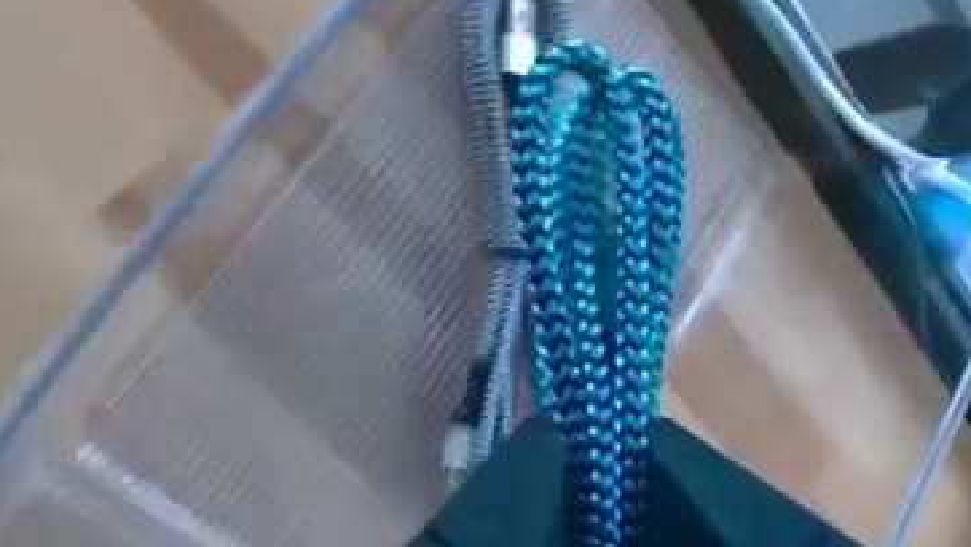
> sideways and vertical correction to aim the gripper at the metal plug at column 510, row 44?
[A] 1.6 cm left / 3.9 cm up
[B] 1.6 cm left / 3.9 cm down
[A] 1.6 cm left / 3.9 cm up
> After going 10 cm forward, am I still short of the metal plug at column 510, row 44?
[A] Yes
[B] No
[A] Yes
